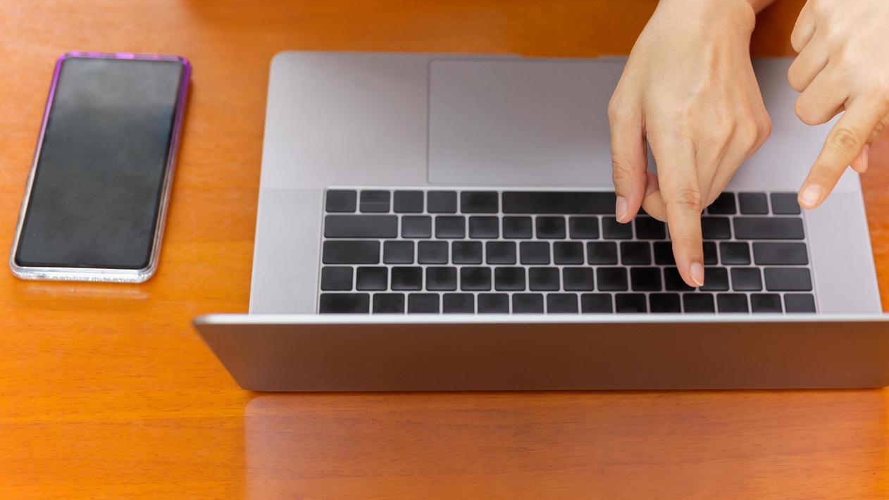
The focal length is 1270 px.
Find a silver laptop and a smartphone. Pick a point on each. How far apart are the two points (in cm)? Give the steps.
Silver laptop: at (537, 244), depth ≈ 70.4 cm
Smartphone: at (101, 168), depth ≈ 72.2 cm
Gap in the image plane ≈ 25.1 cm
Depth gap = 72.2 − 70.4 = 1.8 cm
Distance = √(gap in the image plane² + depth gap²) = √(25.1² + 1.8²) = 25.2 cm
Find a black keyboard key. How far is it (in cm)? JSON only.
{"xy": [559, 202], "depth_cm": 71.8}
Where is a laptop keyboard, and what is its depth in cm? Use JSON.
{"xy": [551, 255], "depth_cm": 70.1}
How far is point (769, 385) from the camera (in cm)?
68.4
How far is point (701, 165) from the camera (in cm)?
68.1
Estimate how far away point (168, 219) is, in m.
0.73
